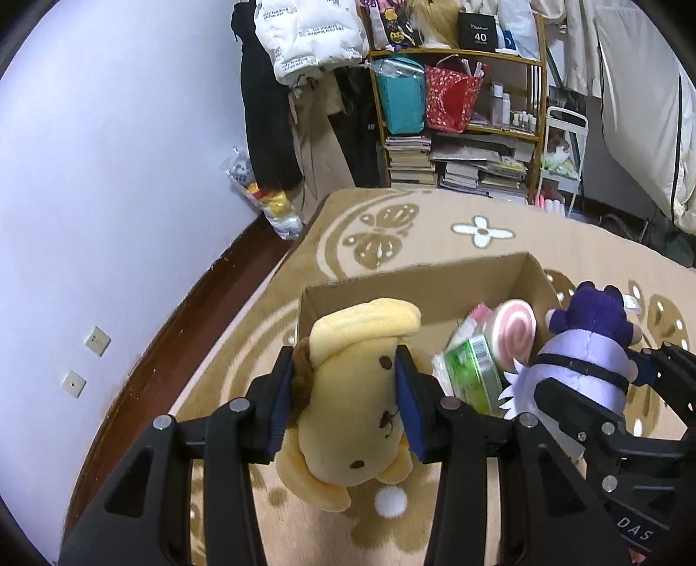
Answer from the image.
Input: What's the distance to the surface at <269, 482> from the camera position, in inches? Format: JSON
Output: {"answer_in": 9.1}
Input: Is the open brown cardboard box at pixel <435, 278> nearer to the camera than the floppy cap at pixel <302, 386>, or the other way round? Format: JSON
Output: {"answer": "floppy cap"}
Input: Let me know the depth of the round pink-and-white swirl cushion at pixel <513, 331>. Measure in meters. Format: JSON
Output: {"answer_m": 0.223}
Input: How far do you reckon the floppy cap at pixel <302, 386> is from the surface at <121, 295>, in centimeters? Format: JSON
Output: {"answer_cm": 99.7}
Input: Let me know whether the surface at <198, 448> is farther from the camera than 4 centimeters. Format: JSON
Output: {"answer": true}
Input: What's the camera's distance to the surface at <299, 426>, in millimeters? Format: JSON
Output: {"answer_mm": 108}
